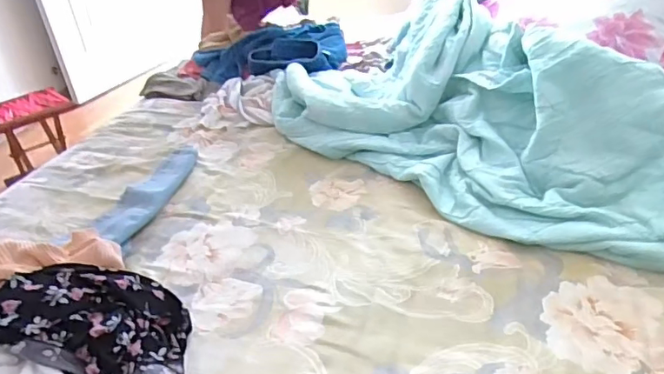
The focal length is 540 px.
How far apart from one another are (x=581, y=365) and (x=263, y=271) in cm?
46.0

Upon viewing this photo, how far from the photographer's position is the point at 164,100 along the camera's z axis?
1.47 m

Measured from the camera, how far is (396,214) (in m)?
0.94

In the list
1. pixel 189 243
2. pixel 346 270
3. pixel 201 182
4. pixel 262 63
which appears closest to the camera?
pixel 346 270

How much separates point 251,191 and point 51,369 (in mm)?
505

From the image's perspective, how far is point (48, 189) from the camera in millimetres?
1123

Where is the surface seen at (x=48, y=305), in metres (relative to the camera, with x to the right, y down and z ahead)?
(-0.352, 0.147, 0.673)

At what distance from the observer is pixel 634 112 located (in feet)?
2.83

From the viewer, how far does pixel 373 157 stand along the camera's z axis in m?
1.07

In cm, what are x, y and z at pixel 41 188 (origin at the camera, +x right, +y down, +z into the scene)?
(-60.4, 0.3, 112.6)

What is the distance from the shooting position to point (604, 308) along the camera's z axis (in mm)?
723

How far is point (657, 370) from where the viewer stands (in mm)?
635

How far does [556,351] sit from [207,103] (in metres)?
1.01

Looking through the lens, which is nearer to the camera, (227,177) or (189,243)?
(189,243)

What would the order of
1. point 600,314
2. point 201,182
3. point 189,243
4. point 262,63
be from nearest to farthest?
point 600,314 → point 189,243 → point 201,182 → point 262,63

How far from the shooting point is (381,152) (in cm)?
106.2

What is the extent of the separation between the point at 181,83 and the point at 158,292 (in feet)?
2.91

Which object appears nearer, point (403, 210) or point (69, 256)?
point (69, 256)

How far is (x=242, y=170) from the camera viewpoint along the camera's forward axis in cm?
112.3

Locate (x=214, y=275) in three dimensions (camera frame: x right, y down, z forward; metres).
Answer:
(-0.185, 0.138, 0.850)

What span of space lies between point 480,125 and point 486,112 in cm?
5.3

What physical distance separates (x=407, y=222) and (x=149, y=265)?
43.1cm

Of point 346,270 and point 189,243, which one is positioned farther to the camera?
point 189,243
